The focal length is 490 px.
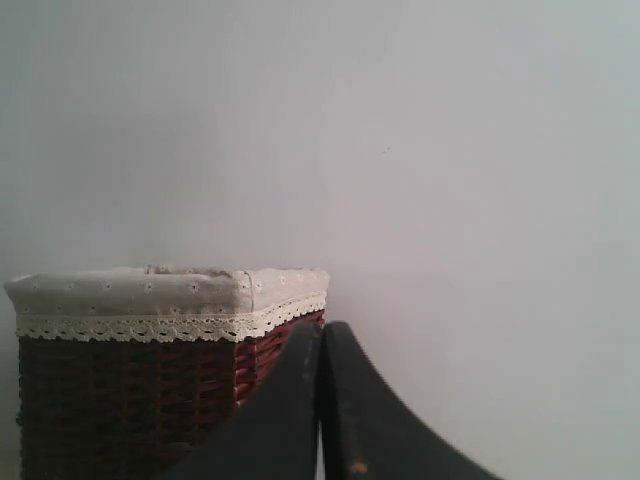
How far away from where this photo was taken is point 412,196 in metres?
0.639

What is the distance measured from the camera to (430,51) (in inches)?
24.50

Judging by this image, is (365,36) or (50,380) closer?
(50,380)

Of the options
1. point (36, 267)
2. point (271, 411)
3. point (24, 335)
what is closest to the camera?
point (271, 411)

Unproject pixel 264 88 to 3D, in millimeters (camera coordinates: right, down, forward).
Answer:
(-71, -177, 656)

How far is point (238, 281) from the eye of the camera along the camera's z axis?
0.401 m

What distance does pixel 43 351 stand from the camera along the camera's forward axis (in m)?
0.459

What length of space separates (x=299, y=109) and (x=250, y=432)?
0.609 m

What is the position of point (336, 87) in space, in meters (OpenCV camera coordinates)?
(0.024, -0.175, 0.643)

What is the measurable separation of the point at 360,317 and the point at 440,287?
0.371 ft

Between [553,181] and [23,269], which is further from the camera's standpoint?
[23,269]

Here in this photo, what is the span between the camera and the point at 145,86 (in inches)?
26.50

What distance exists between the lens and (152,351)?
0.428 m

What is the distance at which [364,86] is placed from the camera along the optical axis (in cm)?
63.8

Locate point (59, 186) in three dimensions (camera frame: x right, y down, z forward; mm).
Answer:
(-367, -50, 706)

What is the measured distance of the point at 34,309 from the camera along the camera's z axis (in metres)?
0.450

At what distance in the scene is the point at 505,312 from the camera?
2.058 ft

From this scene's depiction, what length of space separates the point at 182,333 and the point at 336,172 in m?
0.318

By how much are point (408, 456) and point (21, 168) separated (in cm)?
78.6

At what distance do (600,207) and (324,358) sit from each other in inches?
23.78

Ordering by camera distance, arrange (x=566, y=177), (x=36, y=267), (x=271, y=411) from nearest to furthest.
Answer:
(x=271, y=411)
(x=566, y=177)
(x=36, y=267)

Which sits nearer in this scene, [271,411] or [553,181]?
[271,411]

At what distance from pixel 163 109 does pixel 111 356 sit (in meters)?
0.361
